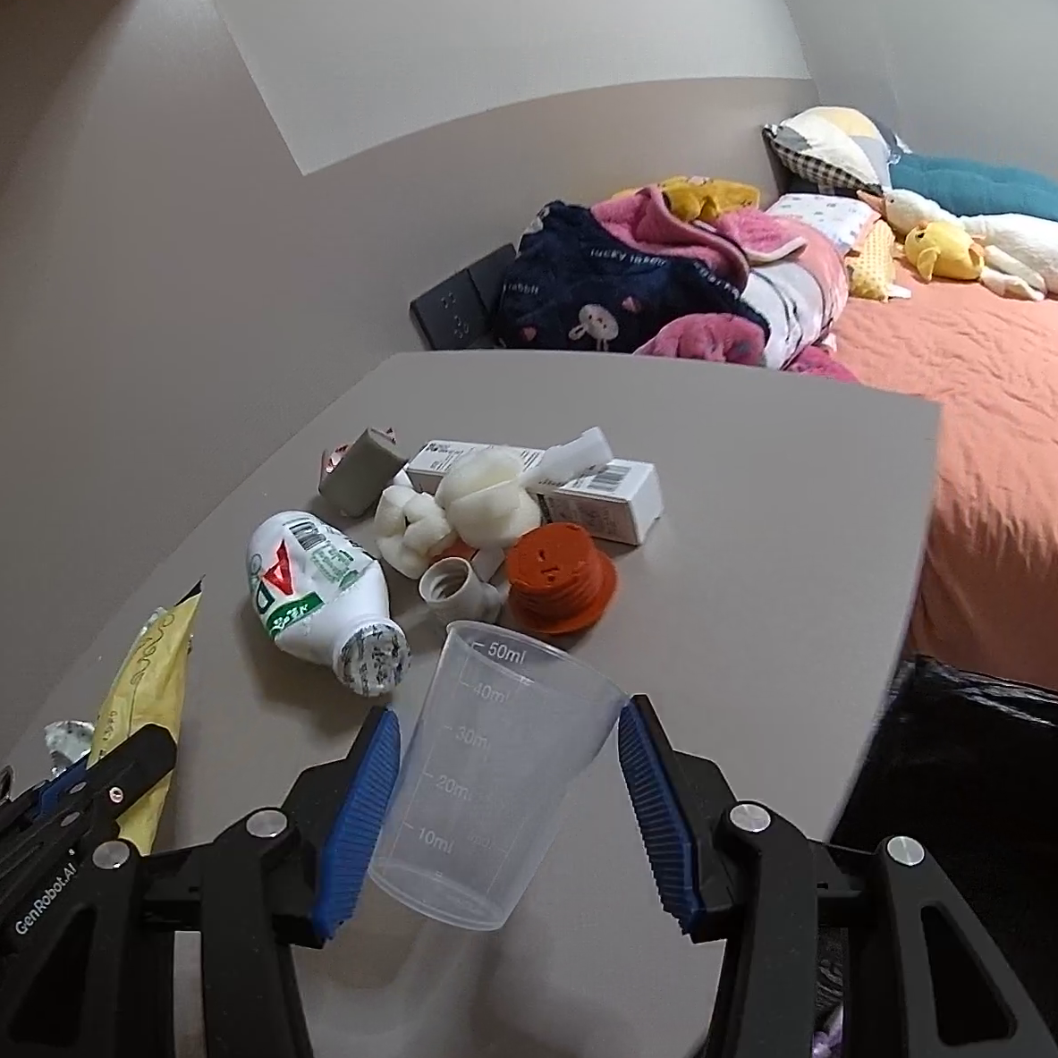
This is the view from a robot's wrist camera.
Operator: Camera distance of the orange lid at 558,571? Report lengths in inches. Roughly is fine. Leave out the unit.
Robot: 8
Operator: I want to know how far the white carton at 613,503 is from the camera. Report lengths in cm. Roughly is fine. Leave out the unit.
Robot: 23
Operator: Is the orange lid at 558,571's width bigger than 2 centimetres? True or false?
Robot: true
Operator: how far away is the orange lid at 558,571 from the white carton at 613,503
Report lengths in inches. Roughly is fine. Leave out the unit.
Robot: 2
